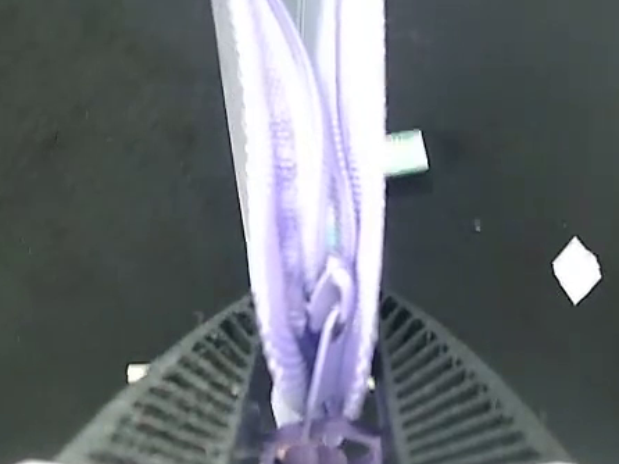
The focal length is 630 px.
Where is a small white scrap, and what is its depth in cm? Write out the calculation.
Pixel: (578, 267)
Edges: (559, 254), (592, 287)
Size in pixels = sqrt((592 - 559)^2 + (287 - 254)^2) = 47 px
Actual size: about 2.4 cm
Distance = focal length * actual size / size in pixels = 630 * 2.4 / 47 = 32.2 cm
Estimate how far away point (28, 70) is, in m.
0.323
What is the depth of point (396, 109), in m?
0.345
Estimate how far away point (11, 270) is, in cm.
30.1
